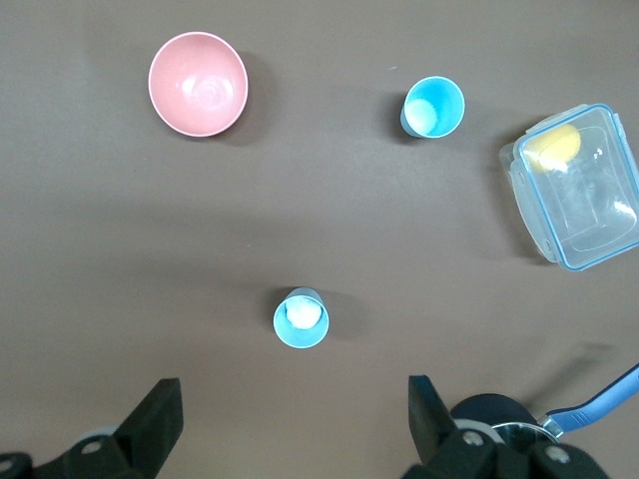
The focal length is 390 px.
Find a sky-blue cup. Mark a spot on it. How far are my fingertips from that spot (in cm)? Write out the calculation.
Where the fingertips would meet: at (296, 381), depth ≈ 16.4 cm
Sky-blue cup: at (433, 109), depth ≈ 55.4 cm
Forward = object depth - fingertip depth = 55.4 - 16.4 = 39.0 cm
Right of the fingertips ≈ 17.2 cm
Down from the fingertips ≈ -25.0 cm
Total distance = √(forward² + right² + down²) = √(39.0² + 17.2² + (-25.0)²) = 49.4 cm
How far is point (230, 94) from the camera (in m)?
0.551
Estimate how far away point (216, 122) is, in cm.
55.1
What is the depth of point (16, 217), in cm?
59.4
